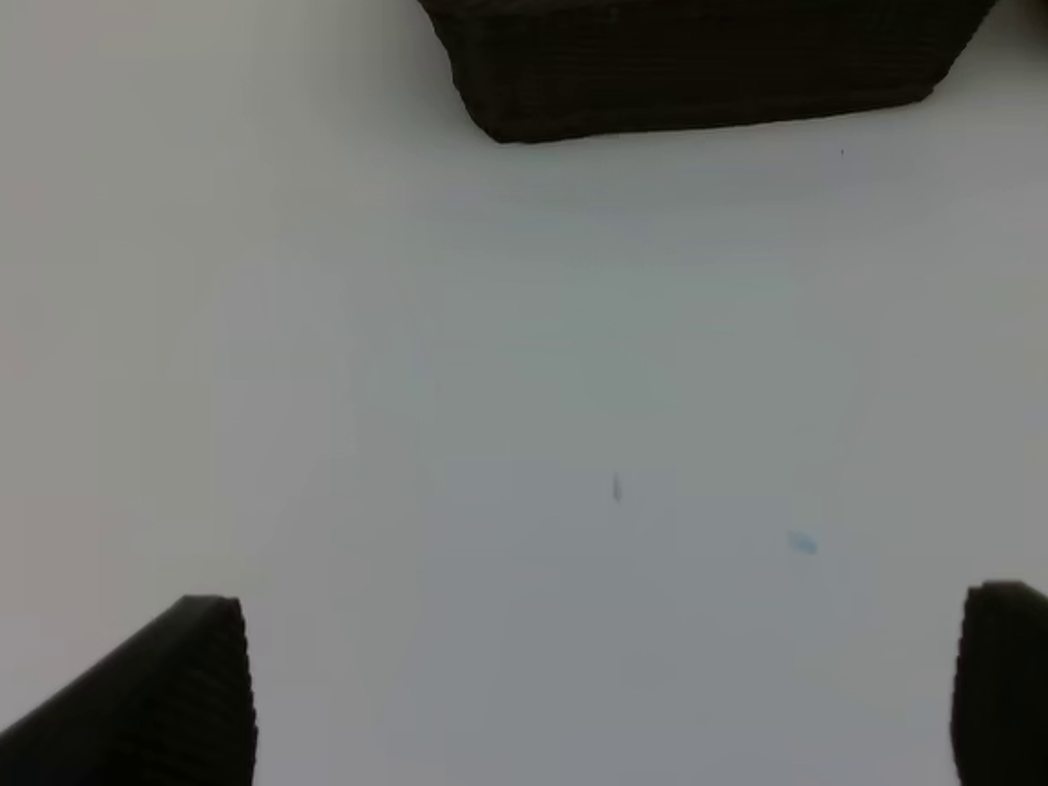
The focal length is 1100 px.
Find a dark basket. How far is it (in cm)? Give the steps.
Position in the image: (771, 38)
Edges: (437, 28), (974, 28)
Apparent size = 974 - 437 = 537 px
True size ≈ 24.4 cm
Depth = focal length × true size / apparent size = 1100 × 24.4 / 537 = 50.0 cm
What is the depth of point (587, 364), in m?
0.452
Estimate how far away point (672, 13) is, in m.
0.470
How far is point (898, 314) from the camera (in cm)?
47.1
